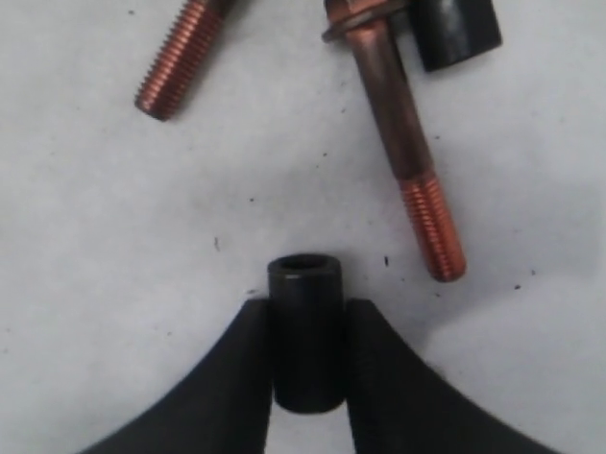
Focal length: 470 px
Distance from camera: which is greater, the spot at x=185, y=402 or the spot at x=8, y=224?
the spot at x=8, y=224
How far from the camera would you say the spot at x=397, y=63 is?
4.1 in
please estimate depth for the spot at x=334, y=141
4.5 in
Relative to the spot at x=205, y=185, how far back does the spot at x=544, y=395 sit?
0.8 in
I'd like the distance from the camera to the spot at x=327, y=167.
4.6 in
